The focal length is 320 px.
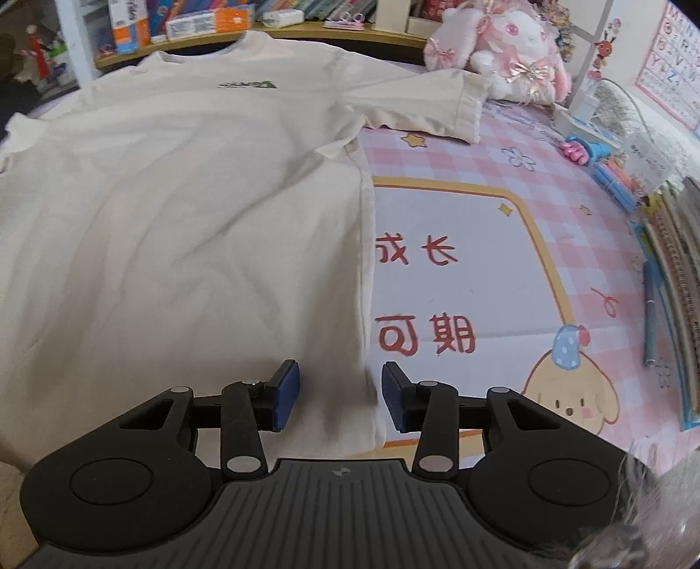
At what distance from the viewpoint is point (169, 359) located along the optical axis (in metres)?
0.17

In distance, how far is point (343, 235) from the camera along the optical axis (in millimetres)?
203

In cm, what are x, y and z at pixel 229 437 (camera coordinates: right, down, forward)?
(-2.5, 3.3, 6.6)

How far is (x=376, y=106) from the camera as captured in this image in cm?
32.1

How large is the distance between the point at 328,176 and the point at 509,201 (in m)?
0.17

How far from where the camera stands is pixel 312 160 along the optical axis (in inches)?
9.56

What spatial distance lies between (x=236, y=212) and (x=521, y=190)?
0.26 metres

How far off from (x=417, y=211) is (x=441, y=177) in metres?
0.06

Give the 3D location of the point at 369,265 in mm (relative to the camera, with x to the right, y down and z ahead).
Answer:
(19, -15, 194)

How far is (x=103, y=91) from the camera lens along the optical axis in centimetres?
36.4

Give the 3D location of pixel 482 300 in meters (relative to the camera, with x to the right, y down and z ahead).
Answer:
(0.096, 0.006, 0.205)

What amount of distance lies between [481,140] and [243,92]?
0.904 ft

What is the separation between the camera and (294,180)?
0.760ft

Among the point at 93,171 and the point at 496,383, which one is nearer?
the point at 496,383

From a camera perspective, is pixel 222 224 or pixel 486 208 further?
pixel 486 208

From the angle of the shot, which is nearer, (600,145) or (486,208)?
(486,208)

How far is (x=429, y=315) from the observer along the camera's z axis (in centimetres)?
19.7

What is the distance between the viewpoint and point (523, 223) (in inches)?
9.76

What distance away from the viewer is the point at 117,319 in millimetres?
177

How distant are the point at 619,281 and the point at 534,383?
167 millimetres

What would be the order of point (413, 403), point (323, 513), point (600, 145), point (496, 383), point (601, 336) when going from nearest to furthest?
point (323, 513) < point (413, 403) < point (496, 383) < point (601, 336) < point (600, 145)

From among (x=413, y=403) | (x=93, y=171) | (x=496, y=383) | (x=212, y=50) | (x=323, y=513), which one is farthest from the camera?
(x=212, y=50)

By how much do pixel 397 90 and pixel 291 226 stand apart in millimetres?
274
